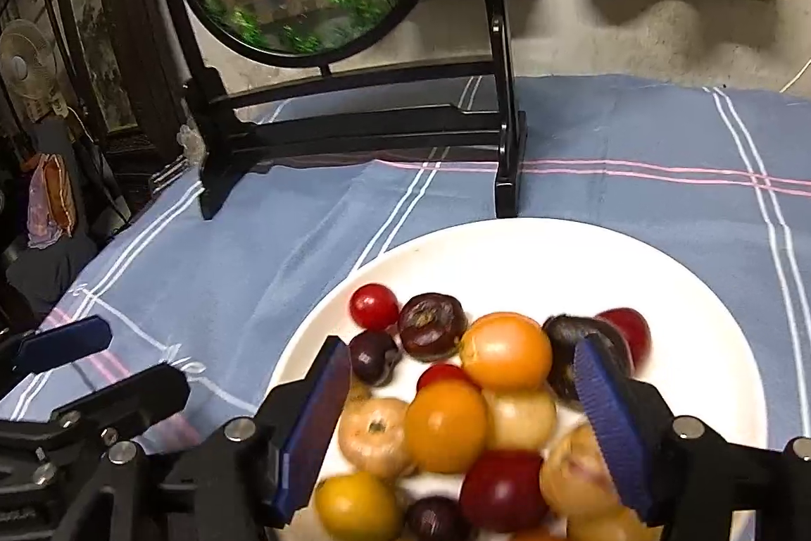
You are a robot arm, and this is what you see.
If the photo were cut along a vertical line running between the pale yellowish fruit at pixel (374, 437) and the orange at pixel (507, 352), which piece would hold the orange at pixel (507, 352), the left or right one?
right
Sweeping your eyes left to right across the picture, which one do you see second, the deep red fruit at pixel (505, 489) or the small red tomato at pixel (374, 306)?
the deep red fruit
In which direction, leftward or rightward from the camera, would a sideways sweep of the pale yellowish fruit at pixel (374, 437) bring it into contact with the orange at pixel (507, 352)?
rightward
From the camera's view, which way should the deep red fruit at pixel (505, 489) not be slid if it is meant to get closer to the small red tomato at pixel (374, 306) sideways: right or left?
right
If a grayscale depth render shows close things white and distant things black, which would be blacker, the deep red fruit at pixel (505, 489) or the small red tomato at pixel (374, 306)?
the small red tomato
